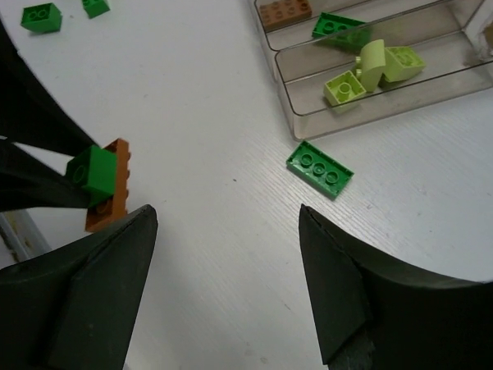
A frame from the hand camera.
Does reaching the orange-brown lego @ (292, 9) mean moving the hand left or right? right
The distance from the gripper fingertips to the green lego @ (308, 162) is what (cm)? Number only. 21.2
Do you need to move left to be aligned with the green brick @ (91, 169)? Yes
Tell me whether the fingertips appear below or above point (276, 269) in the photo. Above
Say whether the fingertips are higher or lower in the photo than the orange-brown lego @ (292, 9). Lower
